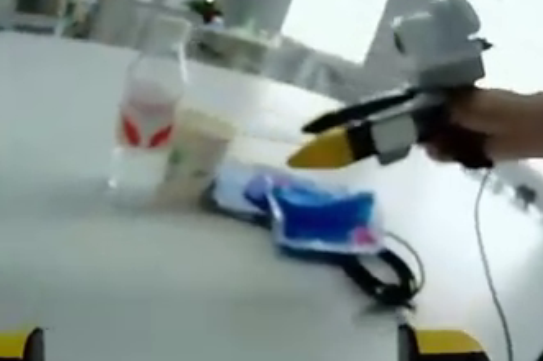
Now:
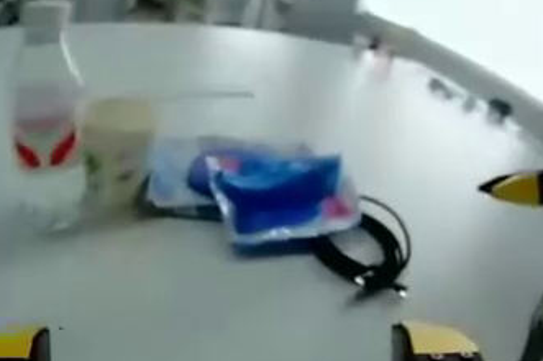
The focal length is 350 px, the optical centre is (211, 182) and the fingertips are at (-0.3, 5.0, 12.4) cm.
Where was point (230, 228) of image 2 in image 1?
[279, 232]
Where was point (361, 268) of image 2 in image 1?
[381, 284]
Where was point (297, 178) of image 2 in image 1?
[341, 203]
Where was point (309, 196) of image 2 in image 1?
[344, 223]
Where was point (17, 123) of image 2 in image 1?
[129, 103]
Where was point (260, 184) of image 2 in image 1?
[309, 202]
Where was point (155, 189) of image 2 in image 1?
[219, 191]
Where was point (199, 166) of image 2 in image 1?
[256, 182]
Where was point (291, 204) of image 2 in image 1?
[329, 225]
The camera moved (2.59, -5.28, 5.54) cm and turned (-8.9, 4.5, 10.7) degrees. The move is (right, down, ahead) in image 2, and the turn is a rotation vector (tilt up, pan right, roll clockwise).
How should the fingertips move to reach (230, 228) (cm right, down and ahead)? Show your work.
Match in image 1: (279, 232)
Lens distortion: small
Without the rotation = (279, 232) rotated by (8.9, -4.5, -10.7) degrees = (253, 167)
Parallax in y = 167 - 228 = -61 px
Pixels from centre = 167 - 182 = -15 px
Depth = (focal length * move down - pixels from centre * move ahead) / parallax = (350 * (-5.28) - (-15) * 5.54) / (-61) = (-1848 - (-83.1)) / (-61) = -1764.9 / (-61) = 28.9 cm
Right of the camera = (x - centre x) * depth / focal length = (230 - 211) * 28.9 / 350 = 1.6 cm
Down from the camera = (y - centre y) * depth / focal length = (228 - 182) * 28.9 / 350 = 3.8 cm
Offset = (right, down, depth) - fingertips = (1.6, 3.8, 28.9) - (-0.3, 5.0, 12.4) = (1.9, -1.2, 16.5) cm
Is that point where the fingertips would close? no
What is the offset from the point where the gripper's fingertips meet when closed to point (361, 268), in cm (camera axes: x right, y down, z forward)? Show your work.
Match in image 1: (381, 284)
Lens distortion: large, but it has little effect on this depth
Without the rotation = (381, 284) rotated by (8.9, -4.5, -10.7) degrees = (355, 196)
Parallax in y = 196 - 268 = -72 px
Pixels from centre = 196 - 182 = 14 px
Depth = (focal length * move down - pixels from centre * move ahead) / parallax = (350 * (-5.28) - 14 * 5.54) / (-72) = (-1848 - 77.56) / (-72) = -1925.56 / (-72) = 26.7 cm
Right of the camera: about 12.6 cm
Down from the camera: about 7.2 cm
Offset = (right, down, depth) - fingertips = (12.6, 7.2, 26.7) - (-0.3, 5.0, 12.4) = (12.9, 2.2, 14.3) cm
Is that point where the fingertips would close? no
